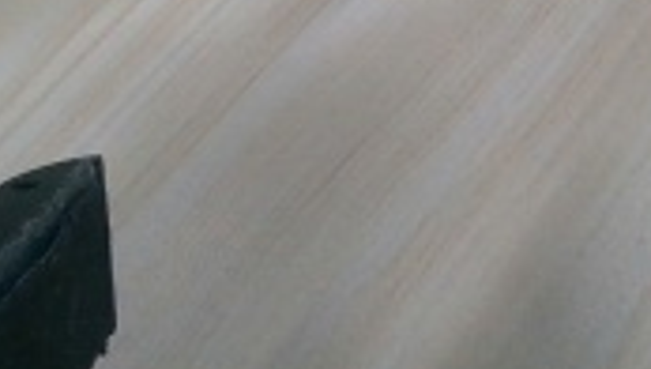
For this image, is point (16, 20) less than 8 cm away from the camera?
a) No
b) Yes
a
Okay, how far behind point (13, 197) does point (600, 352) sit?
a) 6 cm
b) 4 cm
a
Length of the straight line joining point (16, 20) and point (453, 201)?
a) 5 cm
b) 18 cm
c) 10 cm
c
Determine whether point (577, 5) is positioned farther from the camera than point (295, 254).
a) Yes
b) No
a
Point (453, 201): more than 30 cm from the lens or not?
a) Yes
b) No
b
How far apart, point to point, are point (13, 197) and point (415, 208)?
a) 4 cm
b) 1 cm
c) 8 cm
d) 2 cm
c
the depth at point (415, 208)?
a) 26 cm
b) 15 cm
b
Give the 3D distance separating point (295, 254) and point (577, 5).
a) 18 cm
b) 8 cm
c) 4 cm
b
